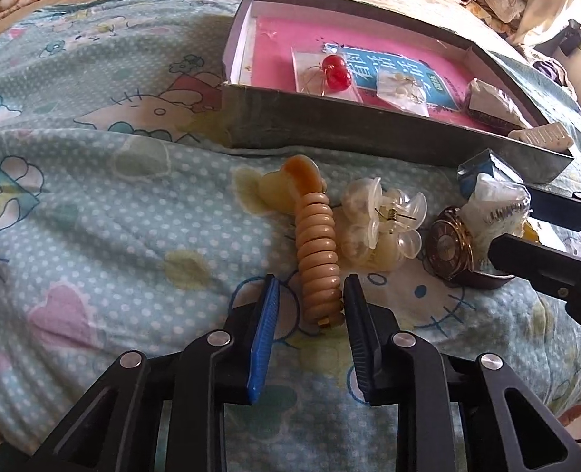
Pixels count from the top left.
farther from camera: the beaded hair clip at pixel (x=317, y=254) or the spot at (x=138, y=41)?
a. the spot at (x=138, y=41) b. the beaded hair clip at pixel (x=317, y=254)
a
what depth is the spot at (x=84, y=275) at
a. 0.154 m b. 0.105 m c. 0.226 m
b
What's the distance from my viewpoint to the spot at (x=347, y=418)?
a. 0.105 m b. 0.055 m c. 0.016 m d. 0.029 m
a
